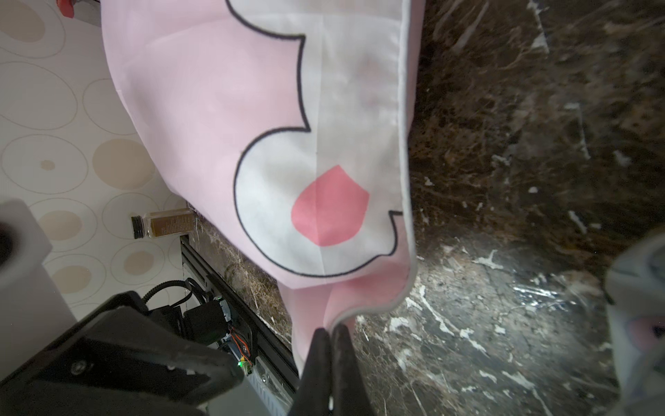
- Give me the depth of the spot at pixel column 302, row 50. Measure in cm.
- That's 8 centimetres.
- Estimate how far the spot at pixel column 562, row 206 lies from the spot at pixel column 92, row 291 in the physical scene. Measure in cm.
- They're about 77 centimetres apart.
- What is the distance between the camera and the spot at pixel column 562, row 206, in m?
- Looks like 0.11 metres.
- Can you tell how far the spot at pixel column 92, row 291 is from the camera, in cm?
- Approximately 51 centimetres.
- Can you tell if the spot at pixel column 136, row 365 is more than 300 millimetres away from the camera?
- no
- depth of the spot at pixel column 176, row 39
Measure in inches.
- That's 4 inches.
